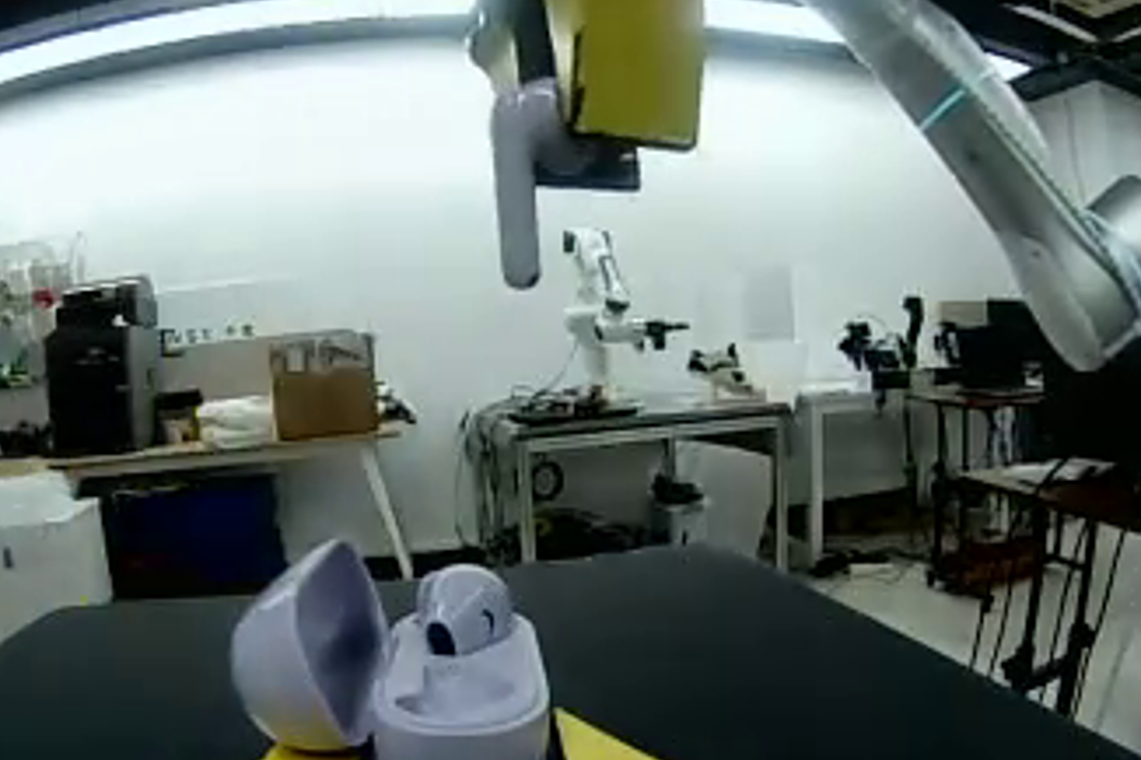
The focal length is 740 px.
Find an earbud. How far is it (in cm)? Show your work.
Location: (467, 611)
Edges: (418, 609), (512, 609)
Size in the image = 512 - 418 = 94 px
Real size ~ 1.5 cm
Depth = focal length * real size / size in the image = 740 * 1.5 / 94 = 11.8 cm
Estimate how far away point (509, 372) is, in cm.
310.4
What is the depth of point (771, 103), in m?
3.163
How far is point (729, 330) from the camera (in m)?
2.963
